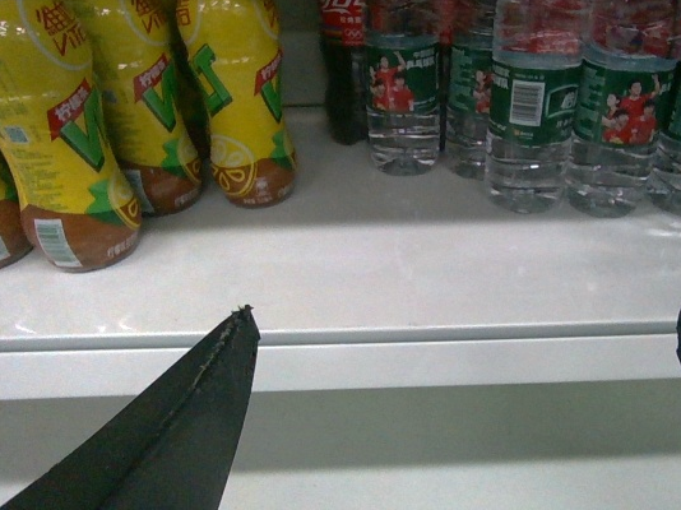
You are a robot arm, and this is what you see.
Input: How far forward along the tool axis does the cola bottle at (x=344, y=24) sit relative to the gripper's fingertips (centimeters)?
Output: 40.2 cm
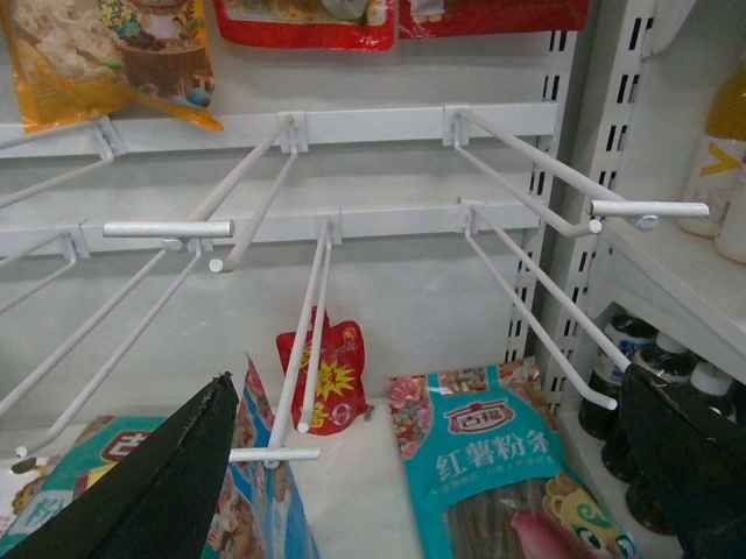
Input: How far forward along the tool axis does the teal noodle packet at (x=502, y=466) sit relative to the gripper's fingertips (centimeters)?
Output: 24.4 cm
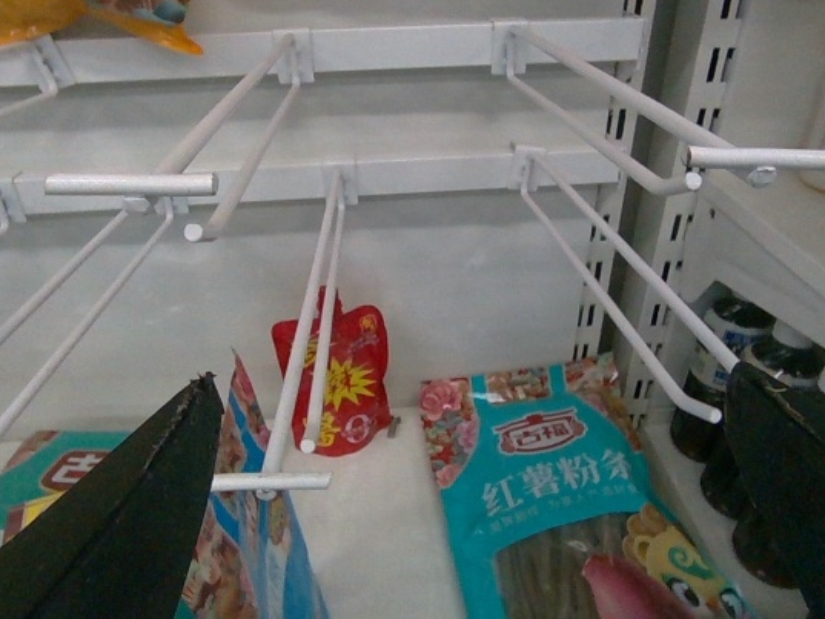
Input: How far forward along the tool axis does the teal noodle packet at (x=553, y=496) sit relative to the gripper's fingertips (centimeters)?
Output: 24.7 cm
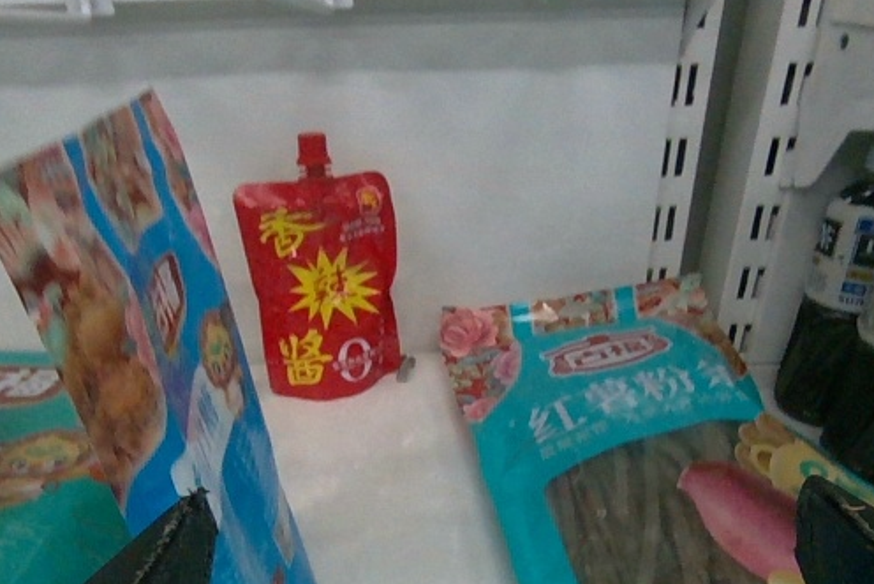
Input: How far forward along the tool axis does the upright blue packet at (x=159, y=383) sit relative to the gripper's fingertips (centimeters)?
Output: 9.9 cm
